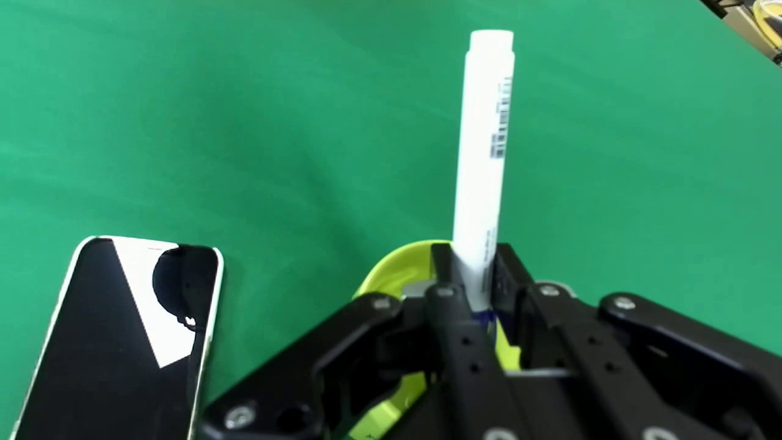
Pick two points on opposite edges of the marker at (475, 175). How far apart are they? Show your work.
Real span ≈ 1.5 cm
Edges: (457, 174), (502, 178)
Span in the image = √((502 - 457)² + (178 - 174)²) = 45 px
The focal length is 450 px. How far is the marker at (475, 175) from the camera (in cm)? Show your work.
Distance from the camera = focal length · real span / span in the image = 450 · 1.5 / 45 = 15.0 cm
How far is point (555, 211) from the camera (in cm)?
36.7
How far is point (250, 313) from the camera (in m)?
0.255
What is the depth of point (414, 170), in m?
0.340
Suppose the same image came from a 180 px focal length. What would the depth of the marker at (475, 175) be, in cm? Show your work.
Distance from the camera = focal length · real span / span in the image = 180 · 1.5 / 45 = 6.0 cm
